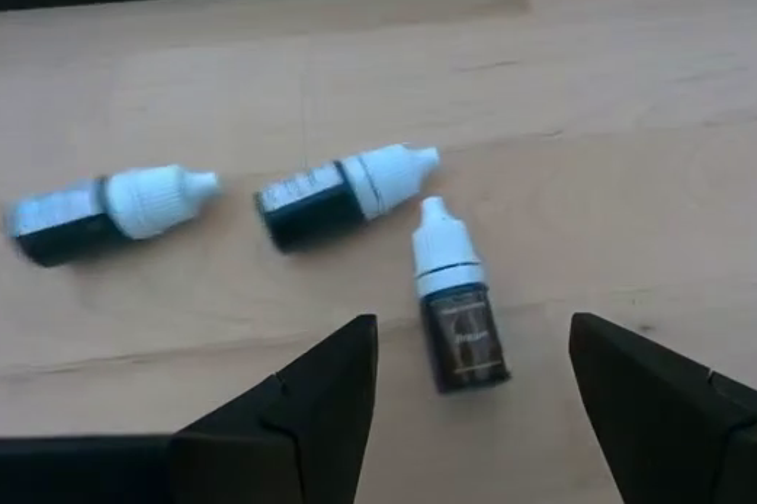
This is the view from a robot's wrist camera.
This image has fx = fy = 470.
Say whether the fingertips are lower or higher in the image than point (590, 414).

higher

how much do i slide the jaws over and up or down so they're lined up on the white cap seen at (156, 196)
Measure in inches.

3.2 inches to the left, then 1.0 inches up

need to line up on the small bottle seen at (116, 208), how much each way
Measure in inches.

3.5 inches to the left, then 1.0 inches up

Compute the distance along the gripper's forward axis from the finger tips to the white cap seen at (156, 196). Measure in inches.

~0.9 inches

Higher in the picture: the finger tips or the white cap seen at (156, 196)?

the white cap seen at (156, 196)

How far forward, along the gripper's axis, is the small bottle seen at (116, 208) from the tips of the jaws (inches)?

~0.7 inches

